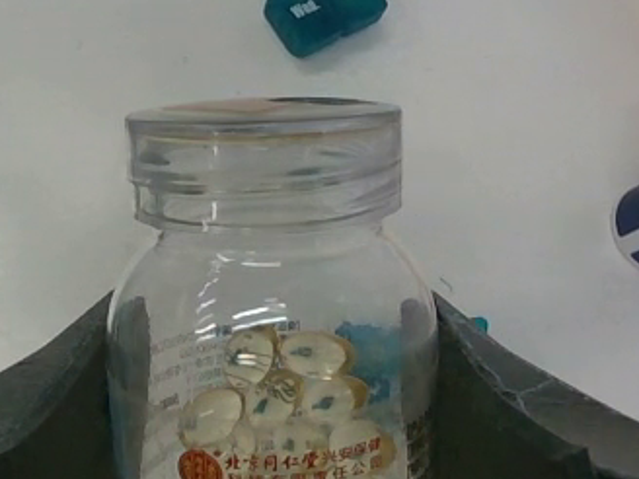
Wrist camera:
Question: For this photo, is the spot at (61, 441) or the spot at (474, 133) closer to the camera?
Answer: spot at (61, 441)

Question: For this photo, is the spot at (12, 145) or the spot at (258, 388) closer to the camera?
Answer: spot at (258, 388)

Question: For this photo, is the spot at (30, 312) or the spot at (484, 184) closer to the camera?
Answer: spot at (30, 312)

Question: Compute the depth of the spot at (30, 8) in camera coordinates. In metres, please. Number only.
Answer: 0.377

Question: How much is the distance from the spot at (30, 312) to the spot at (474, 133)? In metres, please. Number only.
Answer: 0.248

